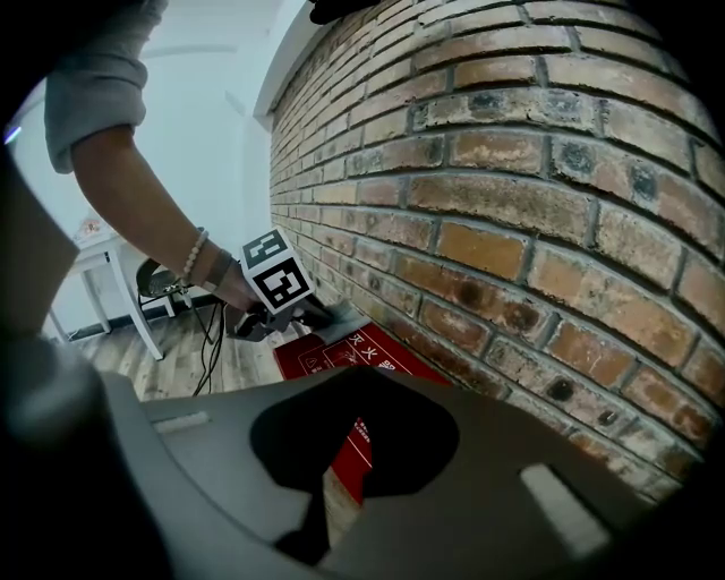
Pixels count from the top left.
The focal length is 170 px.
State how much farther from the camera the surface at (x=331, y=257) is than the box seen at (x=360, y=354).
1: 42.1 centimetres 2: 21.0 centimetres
2: 21.0 centimetres

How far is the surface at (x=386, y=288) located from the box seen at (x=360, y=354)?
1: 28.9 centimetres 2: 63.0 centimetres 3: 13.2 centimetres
3: 13.2 centimetres

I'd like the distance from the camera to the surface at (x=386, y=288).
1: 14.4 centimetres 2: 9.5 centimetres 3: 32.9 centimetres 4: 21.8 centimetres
3: 32.9 centimetres

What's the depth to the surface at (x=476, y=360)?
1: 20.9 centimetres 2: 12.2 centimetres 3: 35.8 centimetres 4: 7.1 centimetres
1: 20.9 centimetres

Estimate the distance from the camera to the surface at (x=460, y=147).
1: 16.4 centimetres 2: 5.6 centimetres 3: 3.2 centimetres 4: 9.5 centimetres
1: 16.4 centimetres

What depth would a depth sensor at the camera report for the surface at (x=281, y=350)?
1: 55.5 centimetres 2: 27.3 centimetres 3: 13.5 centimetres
2: 27.3 centimetres

